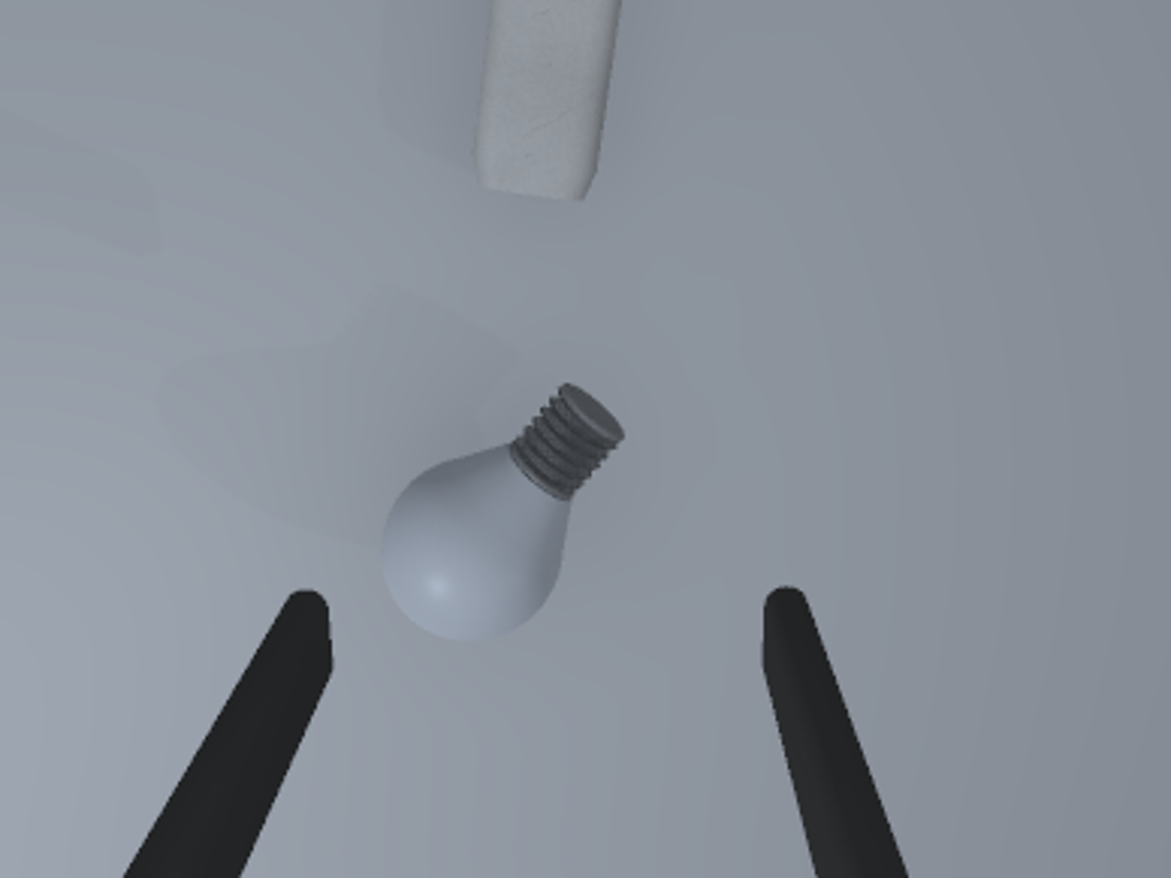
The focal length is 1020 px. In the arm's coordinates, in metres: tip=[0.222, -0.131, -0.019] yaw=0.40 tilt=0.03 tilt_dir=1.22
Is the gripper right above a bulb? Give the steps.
Bulb: at (493, 523)
Spot straight below the gripper: (555, 518)
Offset right in the image ~ -0.012 m
Offset up in the image ~ 0.003 m
Image right, in the arm's axes = (cos(yaw), sin(yaw)) = (cos(0.40), sin(0.40)) = (0.921, 0.389)
Image up, in the arm's axes = (-sin(yaw), cos(yaw)) = (-0.389, 0.921)
Move = offset right * image right + offset up * image up = -0.012 * (0.921, 0.389) + 0.003 * (-0.389, 0.921) = (-0.012, -0.002) m
Goal = tip + move = (0.222, -0.131) + (-0.012, -0.002) = (0.210, -0.133) m
Length of the move = sqrt((-0.012)**2 + (-0.002)**2) = 0.012 m
Lined up (within 0.02 m)? 0.012 < 0.02, so yes
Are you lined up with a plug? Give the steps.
Plug: at (550, 37)
Spot straight below the gripper: (555, 518)
Offset right in the image ~ 0.000 m
Offset up in the image ~ 0.091 m
Image right, in the arm's axes = (cos(yaw), sin(yaw)) = (cos(0.40), sin(0.40)) = (0.921, 0.389)
Image up, in the arm's axes = (-sin(yaw), cos(yaw)) = (-0.389, 0.921)
Move = offset right * image right + offset up * image up = 0.000 * (0.921, 0.389) + 0.091 * (-0.389, 0.921) = (-0.035, 0.084) m
Goal = tip + move = (0.222, -0.131) + (-0.035, 0.084) = (0.187, -0.047) m
Length of the move = sqrt((-0.035)**2 + 0.084**2) = 0.091 m
Lined up (within 0.02 m)? 0.091 >= 0.02, so no
